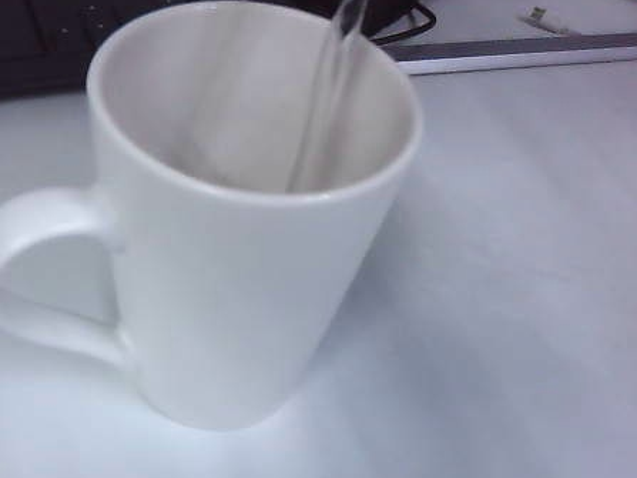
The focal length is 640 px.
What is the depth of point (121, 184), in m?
0.155
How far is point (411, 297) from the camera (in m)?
0.291
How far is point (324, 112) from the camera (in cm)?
19.8
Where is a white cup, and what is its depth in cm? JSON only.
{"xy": [234, 274], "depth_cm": 16.2}
